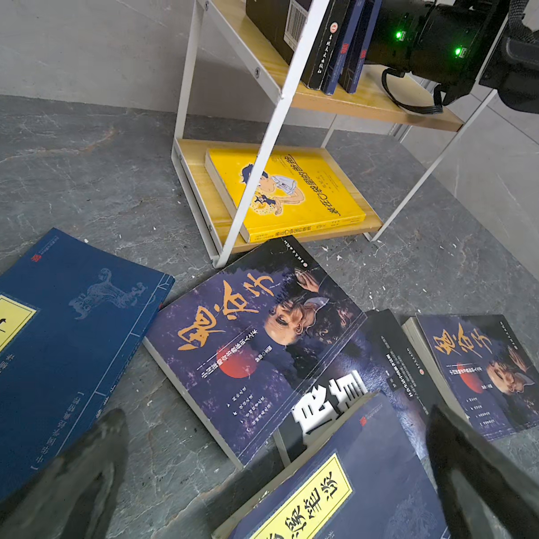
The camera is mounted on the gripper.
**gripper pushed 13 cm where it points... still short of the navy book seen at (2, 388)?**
No.

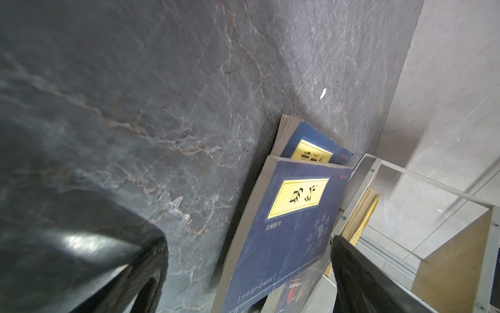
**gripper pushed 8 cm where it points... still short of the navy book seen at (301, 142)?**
No.

